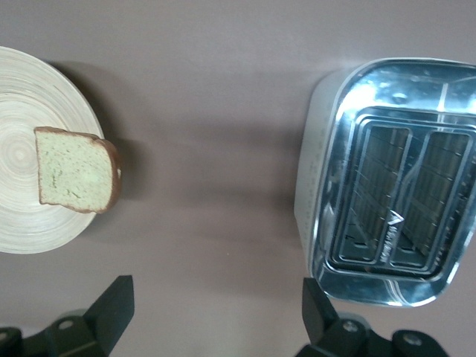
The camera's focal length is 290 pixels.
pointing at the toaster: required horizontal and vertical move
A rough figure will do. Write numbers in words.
Right sixteen centimetres, then up three centimetres.

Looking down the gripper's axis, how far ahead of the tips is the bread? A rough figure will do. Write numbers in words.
Twenty-eight centimetres.

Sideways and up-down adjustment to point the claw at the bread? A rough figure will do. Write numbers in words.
Left twenty-four centimetres, then up three centimetres.

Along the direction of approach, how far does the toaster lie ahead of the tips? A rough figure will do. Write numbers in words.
Twelve centimetres.

